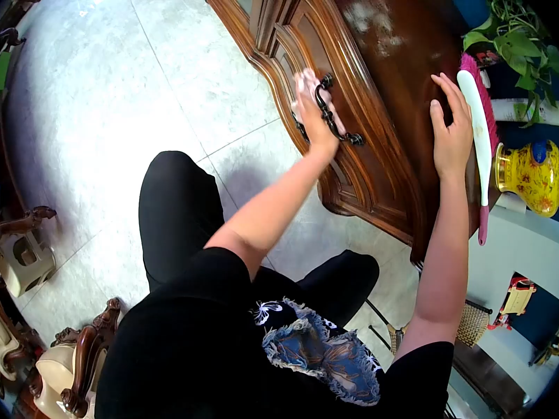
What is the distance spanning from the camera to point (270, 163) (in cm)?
72.1

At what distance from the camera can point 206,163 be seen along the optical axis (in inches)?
26.84

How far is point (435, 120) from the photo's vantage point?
8.65 inches

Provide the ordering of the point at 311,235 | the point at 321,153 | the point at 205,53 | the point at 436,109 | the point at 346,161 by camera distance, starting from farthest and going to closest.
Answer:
1. the point at 311,235
2. the point at 205,53
3. the point at 346,161
4. the point at 321,153
5. the point at 436,109

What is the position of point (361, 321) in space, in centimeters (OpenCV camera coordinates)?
(46.7, 62.6, 102.6)

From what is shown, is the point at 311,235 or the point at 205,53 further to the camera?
the point at 311,235

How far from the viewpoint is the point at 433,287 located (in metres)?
0.253

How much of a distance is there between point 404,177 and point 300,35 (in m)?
0.334

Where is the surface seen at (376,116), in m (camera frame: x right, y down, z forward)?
(0.124, -0.117, 0.233)

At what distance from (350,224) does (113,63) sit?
1.162 metres

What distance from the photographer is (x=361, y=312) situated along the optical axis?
40.08 inches

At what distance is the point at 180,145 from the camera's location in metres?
0.636

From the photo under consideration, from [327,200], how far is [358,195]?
0.188 metres

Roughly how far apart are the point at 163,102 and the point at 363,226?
0.912 metres

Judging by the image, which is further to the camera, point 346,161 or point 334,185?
point 334,185

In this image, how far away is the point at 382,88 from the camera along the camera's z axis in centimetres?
21.3

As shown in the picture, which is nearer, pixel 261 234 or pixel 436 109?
pixel 436 109

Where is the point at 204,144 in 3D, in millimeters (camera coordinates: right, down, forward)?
(-247, -217, 662)

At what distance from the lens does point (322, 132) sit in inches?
14.52

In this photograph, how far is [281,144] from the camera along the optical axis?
711mm

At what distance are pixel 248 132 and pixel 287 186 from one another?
15.74 inches

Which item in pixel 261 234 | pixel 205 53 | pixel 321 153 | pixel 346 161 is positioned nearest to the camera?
pixel 261 234

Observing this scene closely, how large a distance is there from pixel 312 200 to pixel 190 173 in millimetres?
486
